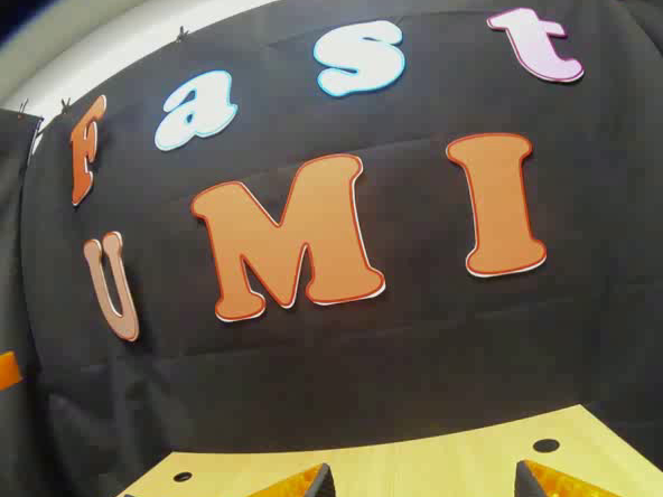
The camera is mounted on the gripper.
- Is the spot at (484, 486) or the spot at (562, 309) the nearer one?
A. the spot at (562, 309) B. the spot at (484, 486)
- B
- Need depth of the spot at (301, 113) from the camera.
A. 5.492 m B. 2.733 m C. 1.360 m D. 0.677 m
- D
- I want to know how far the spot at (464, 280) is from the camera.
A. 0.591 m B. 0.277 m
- A
